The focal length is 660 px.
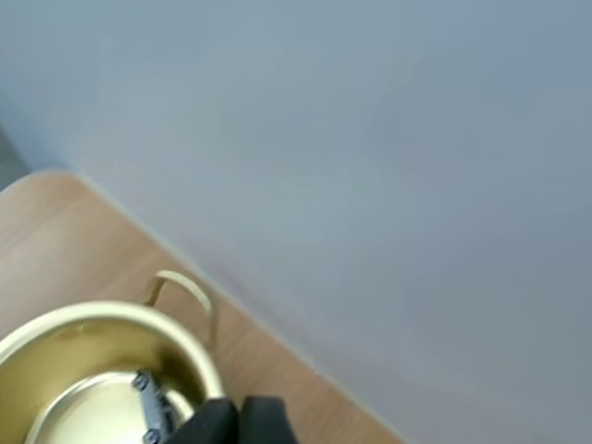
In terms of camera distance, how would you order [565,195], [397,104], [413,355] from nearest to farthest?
1. [565,195]
2. [397,104]
3. [413,355]

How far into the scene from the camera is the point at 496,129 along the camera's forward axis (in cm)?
16.5

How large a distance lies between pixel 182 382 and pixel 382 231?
0.738 ft

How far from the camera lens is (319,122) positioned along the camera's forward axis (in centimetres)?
22.4

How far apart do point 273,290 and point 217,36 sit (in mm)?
204

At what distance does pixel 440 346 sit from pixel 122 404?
0.26 meters

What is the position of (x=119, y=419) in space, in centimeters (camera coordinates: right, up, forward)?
(-12.0, -13.5, 44.6)

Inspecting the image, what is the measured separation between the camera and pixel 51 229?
550 mm

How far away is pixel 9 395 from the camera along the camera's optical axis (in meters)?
0.42

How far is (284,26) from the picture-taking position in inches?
7.81

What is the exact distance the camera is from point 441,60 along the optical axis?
162 millimetres

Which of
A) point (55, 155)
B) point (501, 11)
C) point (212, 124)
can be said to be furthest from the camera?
point (55, 155)

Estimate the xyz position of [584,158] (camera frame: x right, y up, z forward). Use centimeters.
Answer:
(6.7, 1.5, 15.1)

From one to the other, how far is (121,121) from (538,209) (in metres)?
0.28

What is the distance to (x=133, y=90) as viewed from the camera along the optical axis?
13.18 inches

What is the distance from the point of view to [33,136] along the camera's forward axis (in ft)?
2.00

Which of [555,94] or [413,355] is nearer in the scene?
[555,94]

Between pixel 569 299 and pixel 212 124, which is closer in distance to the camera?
pixel 569 299

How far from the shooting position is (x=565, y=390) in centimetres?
23.3

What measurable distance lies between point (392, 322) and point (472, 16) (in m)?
0.18

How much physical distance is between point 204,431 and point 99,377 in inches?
15.06

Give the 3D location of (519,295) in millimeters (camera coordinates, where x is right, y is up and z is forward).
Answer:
(73, -24, 211)

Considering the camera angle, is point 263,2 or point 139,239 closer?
point 263,2
